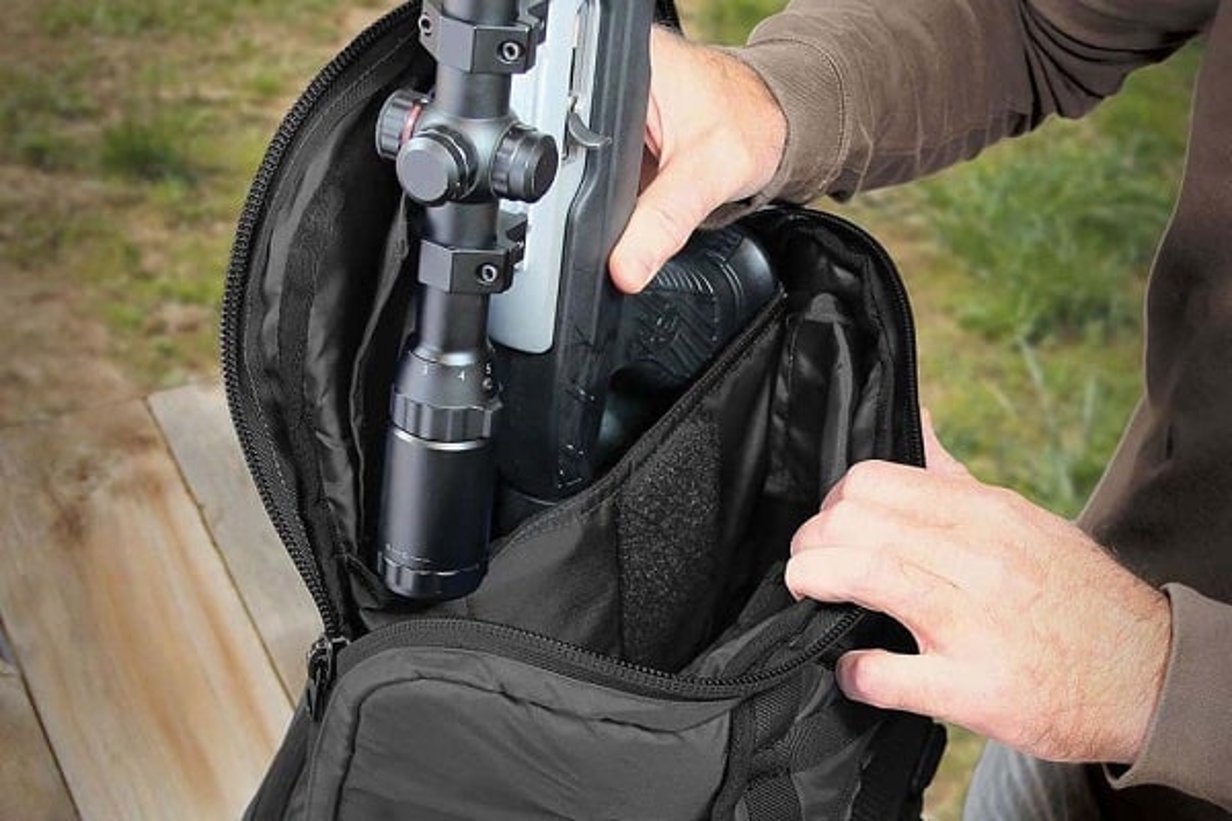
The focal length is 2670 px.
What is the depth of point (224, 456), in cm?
213.5
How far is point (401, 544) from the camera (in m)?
1.320
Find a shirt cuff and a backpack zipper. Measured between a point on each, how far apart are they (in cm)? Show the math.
Shirt cuff: pixel (803, 115), depth ≈ 144.1 cm
Backpack zipper: pixel (573, 657), depth ≈ 128.0 cm
Difference across the image ≈ 30.3 cm
Depth difference = 144.1 − 128.0 = 16.1 cm
Straight-line distance = √(difference across the image² + depth difference²) = √(30.3² + 16.1²) = 34.3 cm
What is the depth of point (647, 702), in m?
1.279
